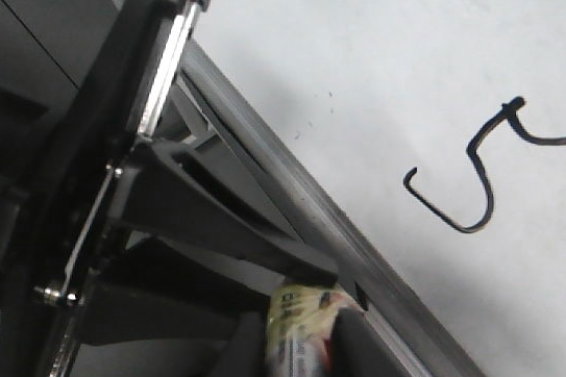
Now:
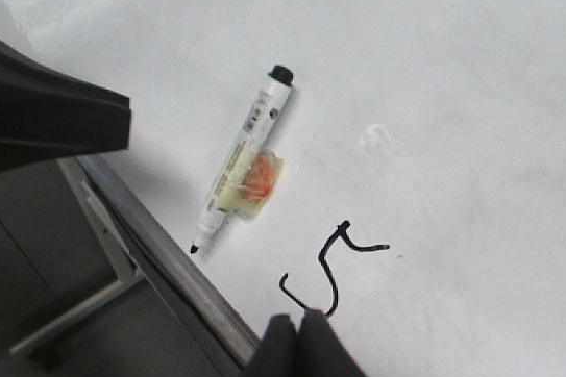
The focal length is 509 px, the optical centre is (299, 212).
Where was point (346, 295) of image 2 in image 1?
[507, 204]
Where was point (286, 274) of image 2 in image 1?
[414, 169]
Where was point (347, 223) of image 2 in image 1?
[520, 101]
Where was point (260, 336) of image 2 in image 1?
[372, 246]
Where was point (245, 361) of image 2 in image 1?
[355, 272]
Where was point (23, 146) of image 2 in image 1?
moved
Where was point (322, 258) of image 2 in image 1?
[473, 151]
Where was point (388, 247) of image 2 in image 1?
out of view
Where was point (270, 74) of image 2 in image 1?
out of view
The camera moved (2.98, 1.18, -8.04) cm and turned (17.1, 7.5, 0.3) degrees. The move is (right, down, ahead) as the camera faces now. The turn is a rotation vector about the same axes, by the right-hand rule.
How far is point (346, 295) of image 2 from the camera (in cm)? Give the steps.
Same point in image 1: (507, 204)
Lens distortion: small
Without the rotation = (507, 204) rotated by (-17.1, -7.5, -0.3) degrees = (439, 356)
Shift in x = 439 - 346 = 93 px
Pixels from centre = 439 - 299 = 140 px
Depth = (focal length * move right - pixels from centre * move ahead) / shift = (509 * 2.98 - 140 * (-8.04)) / 93 = (1516.82 - (-1125.6)) / 93 = 2642.42 / 93 = 28.4 cm
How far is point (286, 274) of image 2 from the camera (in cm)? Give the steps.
Same point in image 1: (414, 169)
Lens distortion: small
Without the rotation = (414, 169) rotated by (-17.1, -7.5, -0.3) degrees = (347, 322)
Shift in x = 347 - 286 = 61 px
Pixels from centre = 347 - 299 = 48 px
Depth = (focal length * move right - pixels from centre * move ahead) / shift = (509 * 2.98 - 48 * (-8.04)) / 61 = (1516.82 - (-385.92)) / 61 = 1902.74 / 61 = 31.2 cm
